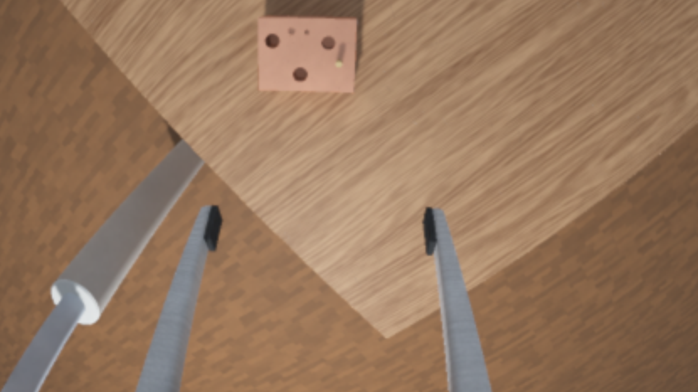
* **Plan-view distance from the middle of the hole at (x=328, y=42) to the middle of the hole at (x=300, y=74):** 4.2 cm
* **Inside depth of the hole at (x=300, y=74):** 2.1 cm
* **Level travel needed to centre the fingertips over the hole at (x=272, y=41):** 6.8 cm
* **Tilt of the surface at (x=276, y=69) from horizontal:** 0°
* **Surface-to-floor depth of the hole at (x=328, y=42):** 1.8 cm
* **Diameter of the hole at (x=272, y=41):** 1.5 cm
